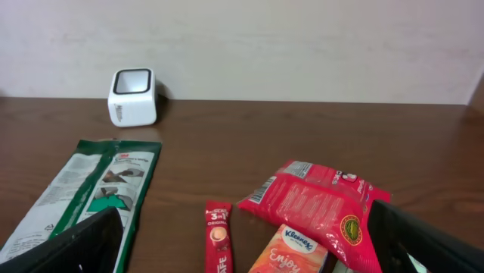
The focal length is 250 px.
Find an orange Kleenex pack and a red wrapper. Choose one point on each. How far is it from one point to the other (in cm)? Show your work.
Orange Kleenex pack: at (293, 254), depth ≈ 23.1 cm
Red wrapper: at (217, 209), depth ≈ 29.9 cm
Offset across the image ≈ 8.1 cm
Depth offset = 29.9 − 23.1 = 6.8 cm
Straight-line distance = √(offset across the image² + depth offset²) = √(8.1² + 6.8²) = 10.6 cm
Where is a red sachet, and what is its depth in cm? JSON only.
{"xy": [314, 198], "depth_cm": 27.5}
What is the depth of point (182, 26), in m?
0.527
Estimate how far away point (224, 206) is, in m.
0.311
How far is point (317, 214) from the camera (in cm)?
26.2
